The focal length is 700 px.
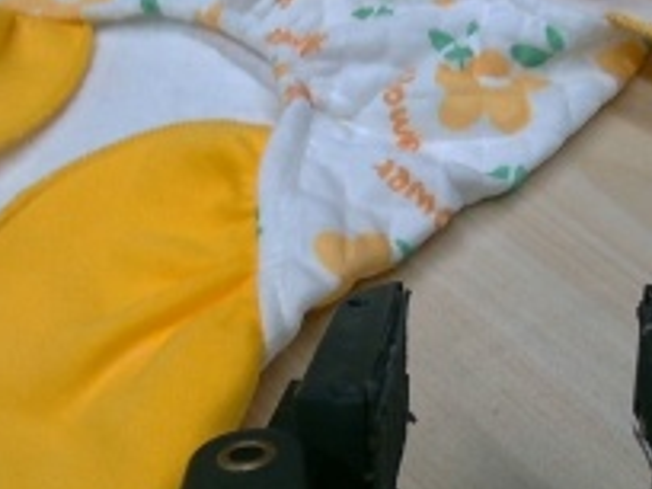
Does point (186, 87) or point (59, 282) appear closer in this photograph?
point (59, 282)

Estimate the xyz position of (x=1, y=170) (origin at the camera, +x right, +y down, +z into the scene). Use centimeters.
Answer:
(-8.2, -1.8, 20.1)

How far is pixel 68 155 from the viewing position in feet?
0.652

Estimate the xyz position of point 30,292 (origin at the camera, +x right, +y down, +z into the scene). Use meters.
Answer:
(-0.063, 0.011, 0.166)

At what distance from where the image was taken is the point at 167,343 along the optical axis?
149mm

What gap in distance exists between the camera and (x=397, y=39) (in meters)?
0.186

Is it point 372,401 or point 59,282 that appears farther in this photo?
point 59,282

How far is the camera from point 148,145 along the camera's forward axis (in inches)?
7.30

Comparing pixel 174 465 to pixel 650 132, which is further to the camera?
pixel 650 132

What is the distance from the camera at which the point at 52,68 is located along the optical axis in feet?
0.715

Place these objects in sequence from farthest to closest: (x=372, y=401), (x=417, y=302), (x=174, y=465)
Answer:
1. (x=417, y=302)
2. (x=174, y=465)
3. (x=372, y=401)

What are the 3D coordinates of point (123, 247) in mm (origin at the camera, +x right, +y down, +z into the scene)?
(-45, 1, 170)

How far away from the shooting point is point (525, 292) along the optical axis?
152 millimetres

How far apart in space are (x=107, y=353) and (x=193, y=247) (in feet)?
0.096

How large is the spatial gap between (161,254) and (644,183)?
0.117 metres

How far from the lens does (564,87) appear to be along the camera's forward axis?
0.568 ft

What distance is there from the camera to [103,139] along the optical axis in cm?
20.1

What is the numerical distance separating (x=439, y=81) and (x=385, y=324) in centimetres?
10.8

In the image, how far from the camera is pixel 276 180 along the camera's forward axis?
6.49 inches

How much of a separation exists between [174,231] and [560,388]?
94 millimetres

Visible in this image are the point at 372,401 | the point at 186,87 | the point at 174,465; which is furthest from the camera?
the point at 186,87

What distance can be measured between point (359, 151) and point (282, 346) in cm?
5.3

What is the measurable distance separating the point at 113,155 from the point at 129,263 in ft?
0.110
